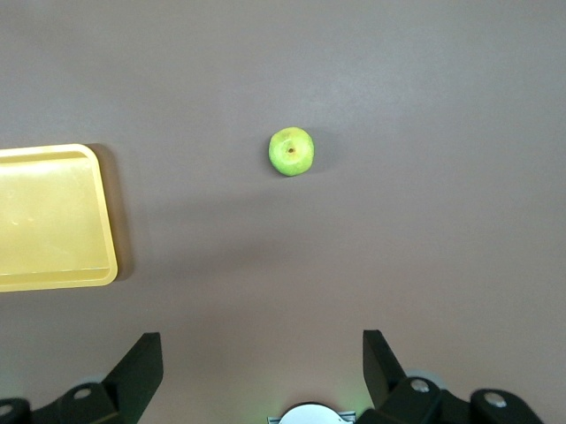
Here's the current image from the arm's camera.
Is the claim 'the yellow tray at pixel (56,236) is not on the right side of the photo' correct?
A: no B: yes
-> B
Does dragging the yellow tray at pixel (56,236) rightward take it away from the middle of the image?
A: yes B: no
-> B
